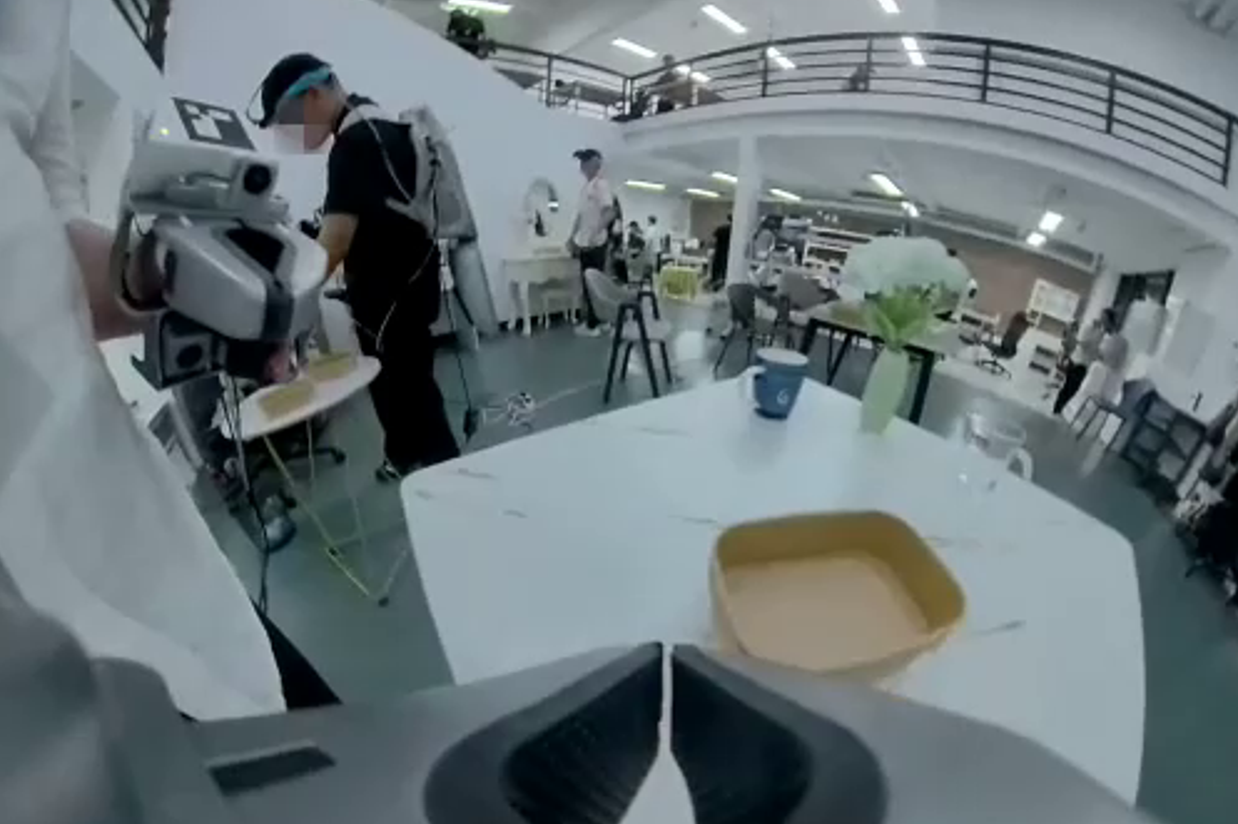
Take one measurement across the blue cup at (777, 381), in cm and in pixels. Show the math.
True span ≈ 10.0 cm
Opposite edges: (768, 417), (785, 350)
Span in pixels = sqrt((785 - 768)^2 + (417 - 350)^2) = 69 px
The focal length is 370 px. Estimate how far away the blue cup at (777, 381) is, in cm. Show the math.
Distance from the camera = focal length * true span / span in pixels = 370 * 10.0 / 69 = 53.6 cm
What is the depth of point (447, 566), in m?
0.29
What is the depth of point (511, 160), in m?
2.97
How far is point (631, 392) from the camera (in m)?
2.46
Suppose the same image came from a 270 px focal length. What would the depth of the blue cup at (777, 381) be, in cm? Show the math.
Distance from the camera = focal length * true span / span in pixels = 270 * 10.0 / 69 = 39.1 cm
